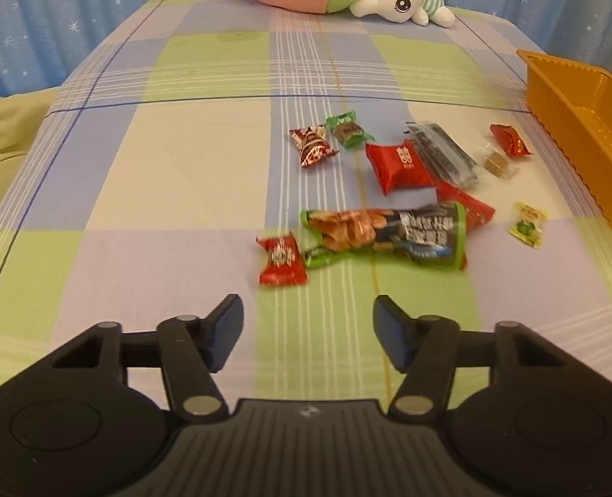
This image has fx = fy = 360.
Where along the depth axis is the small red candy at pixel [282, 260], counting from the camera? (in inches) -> ~9.3 inches
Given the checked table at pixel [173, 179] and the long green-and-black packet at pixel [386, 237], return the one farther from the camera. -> the checked table
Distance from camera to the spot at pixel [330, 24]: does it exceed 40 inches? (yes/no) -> no
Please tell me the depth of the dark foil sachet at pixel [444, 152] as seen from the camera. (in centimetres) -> ~29.3 centimetres
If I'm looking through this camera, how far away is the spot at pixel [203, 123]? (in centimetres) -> ~33.3 centimetres
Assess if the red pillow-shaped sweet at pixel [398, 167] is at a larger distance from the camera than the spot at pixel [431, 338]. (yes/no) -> yes
